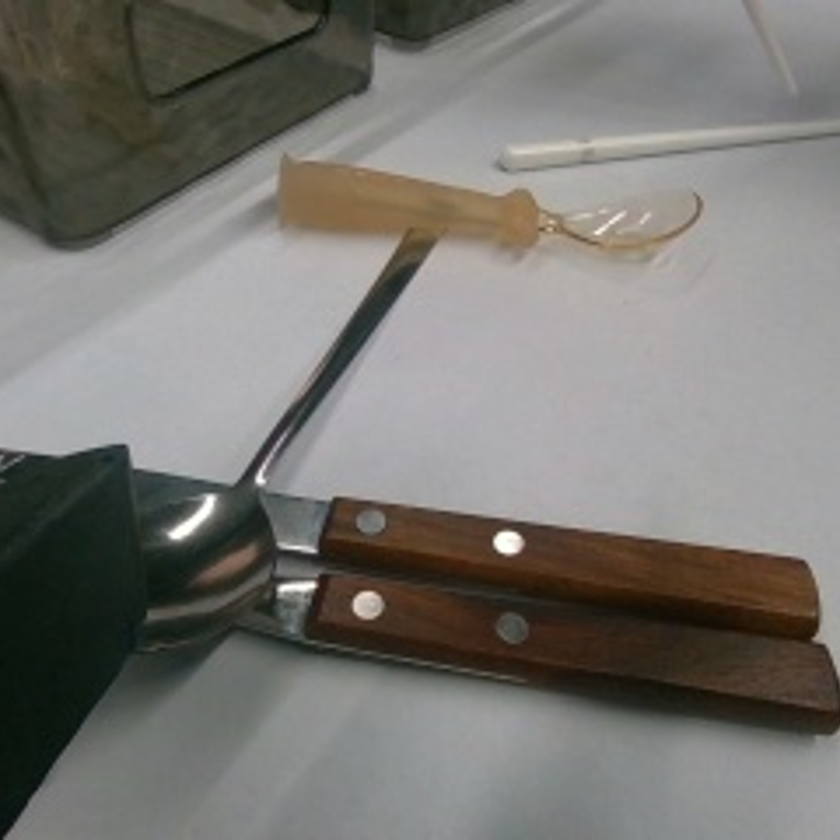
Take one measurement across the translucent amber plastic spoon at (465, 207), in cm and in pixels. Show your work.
True size ≈ 13.4 cm
Edge pixels: (282, 192), (687, 227)
Apparent size = sqrt((687 - 282)^2 + (227 - 192)^2) = 407 px
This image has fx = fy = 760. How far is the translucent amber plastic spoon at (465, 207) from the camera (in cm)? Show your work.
Distance = focal length * true size / apparent size = 760 * 13.4 / 407 = 25.0 cm
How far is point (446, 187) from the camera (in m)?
0.24
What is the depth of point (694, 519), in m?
0.17
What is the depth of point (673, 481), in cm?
18.1
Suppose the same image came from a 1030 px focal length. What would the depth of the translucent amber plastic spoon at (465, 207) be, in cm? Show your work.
Distance = focal length * true size / apparent size = 1030 * 13.4 / 407 = 33.9 cm
